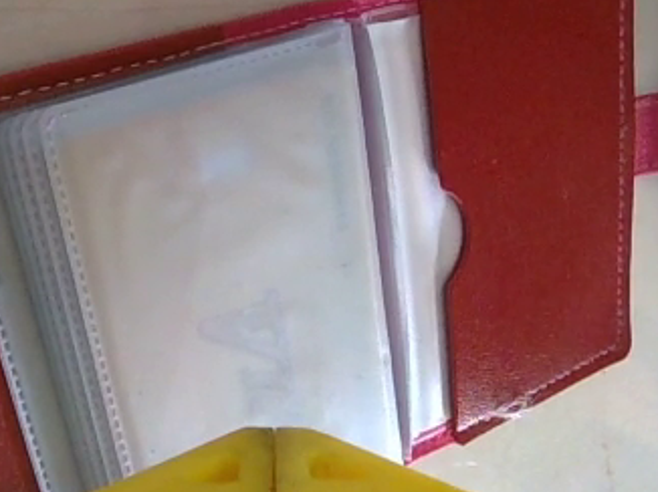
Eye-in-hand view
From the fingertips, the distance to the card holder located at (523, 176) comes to 10.1 centimeters.
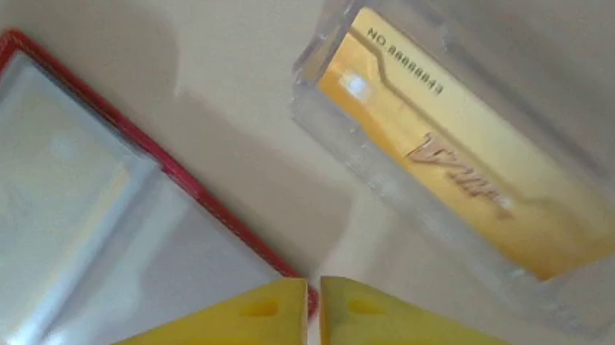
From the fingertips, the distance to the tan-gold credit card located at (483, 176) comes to 7.3 centimeters.
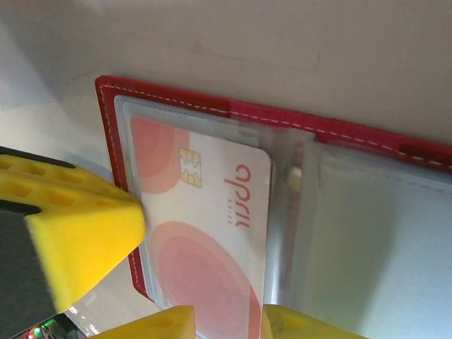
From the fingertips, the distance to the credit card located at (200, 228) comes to 3.1 centimeters.
